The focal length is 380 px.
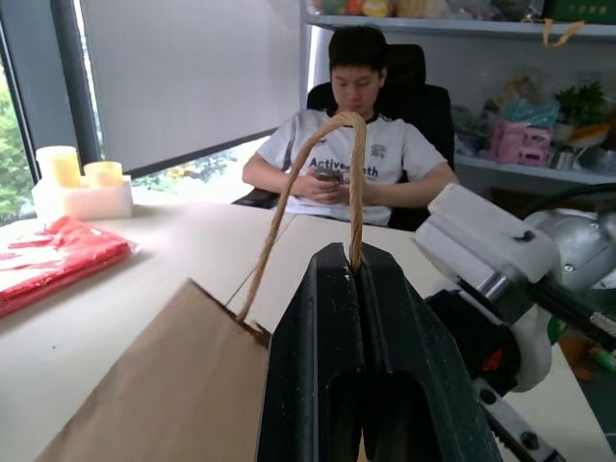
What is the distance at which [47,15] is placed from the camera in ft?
2.81

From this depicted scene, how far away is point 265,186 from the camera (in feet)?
3.83

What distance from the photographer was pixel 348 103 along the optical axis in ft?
3.68

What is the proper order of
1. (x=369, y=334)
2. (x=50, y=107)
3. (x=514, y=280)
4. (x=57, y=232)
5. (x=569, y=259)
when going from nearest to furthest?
1. (x=369, y=334)
2. (x=514, y=280)
3. (x=569, y=259)
4. (x=57, y=232)
5. (x=50, y=107)

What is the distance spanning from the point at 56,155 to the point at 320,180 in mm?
598

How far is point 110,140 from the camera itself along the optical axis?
992 mm

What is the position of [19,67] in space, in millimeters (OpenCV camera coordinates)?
(-701, -396, 910)

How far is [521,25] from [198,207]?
3.919 feet

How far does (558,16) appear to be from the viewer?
1.20 metres

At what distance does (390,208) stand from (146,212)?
2.131ft

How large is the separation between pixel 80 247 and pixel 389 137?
0.89 metres

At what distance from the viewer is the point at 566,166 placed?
1424 millimetres

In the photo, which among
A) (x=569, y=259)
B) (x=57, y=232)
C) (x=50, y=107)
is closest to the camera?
(x=569, y=259)

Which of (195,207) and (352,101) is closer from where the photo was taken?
(195,207)

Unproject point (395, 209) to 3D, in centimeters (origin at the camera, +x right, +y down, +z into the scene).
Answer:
(24.7, -6.3, 109.6)

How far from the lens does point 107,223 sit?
2.157 feet

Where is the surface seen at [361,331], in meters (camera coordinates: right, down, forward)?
(0.009, 0.017, 0.063)

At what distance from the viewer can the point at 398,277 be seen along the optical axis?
0.250 feet

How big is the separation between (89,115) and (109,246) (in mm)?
570

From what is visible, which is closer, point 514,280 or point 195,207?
point 514,280

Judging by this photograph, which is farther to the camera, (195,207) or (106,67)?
(106,67)

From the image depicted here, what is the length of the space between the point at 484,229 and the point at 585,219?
0.367 ft

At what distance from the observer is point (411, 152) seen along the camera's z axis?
1124 millimetres
